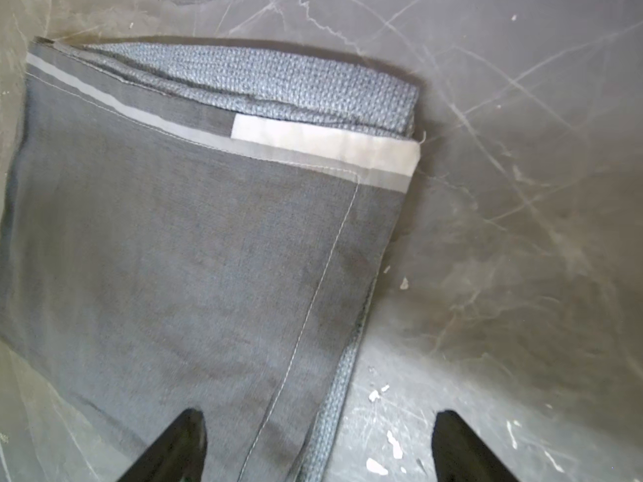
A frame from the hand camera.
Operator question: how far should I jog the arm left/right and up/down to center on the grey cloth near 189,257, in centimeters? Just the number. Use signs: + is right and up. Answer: (-6.5, +0.0)
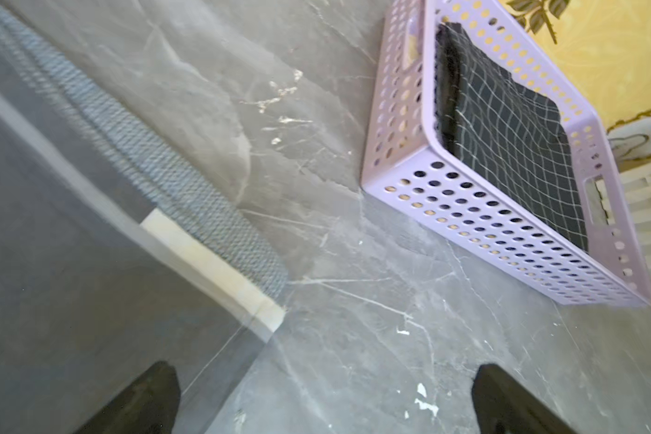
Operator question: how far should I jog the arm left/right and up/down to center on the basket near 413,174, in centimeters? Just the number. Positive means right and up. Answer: (+6.5, +0.6)
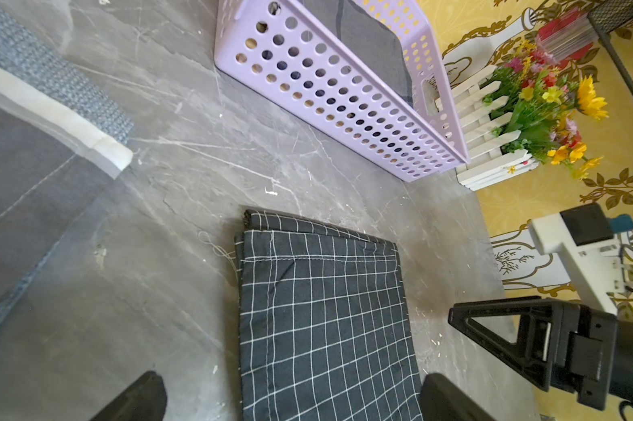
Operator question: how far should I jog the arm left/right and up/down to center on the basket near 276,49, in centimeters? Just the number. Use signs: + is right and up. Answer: (-0.9, +11.3)
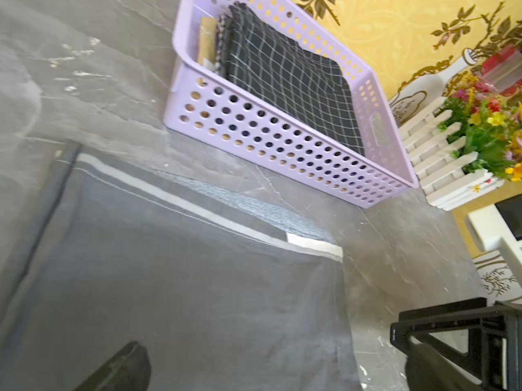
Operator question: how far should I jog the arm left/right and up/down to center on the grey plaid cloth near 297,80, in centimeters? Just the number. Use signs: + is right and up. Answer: (+3.2, +6.2)
